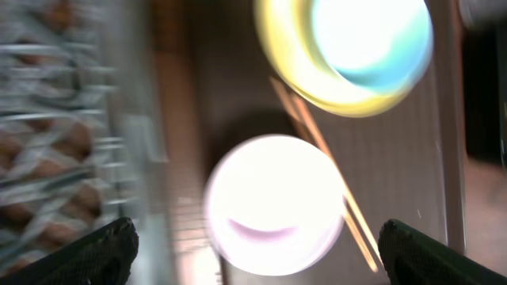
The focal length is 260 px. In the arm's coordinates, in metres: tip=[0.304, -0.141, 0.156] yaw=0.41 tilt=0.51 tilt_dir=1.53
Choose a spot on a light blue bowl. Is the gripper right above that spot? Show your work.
Light blue bowl: at (388, 74)
Where the gripper would land: (219, 184)
Error right in the picture: about 0.171 m
Error up in the picture: about 0.105 m
Picture right, in the arm's axes = (cos(yaw), sin(yaw)) = (cos(0.41), sin(0.41)) = (0.917, 0.399)
Picture up, in the arm's axes = (-sin(yaw), cos(yaw)) = (-0.399, 0.917)
Move = error right * picture right + error up * picture up = 0.171 * (0.917, 0.399) + 0.105 * (-0.399, 0.917) = (0.115, 0.165) m
Target = tip + move = (0.304, -0.141) + (0.115, 0.165) = (0.419, 0.024) m
Distance to move = sqrt(0.115^2 + 0.165^2) = 0.201 m
Lined up (within 0.02 m)? 0.201 >= 0.02, so no
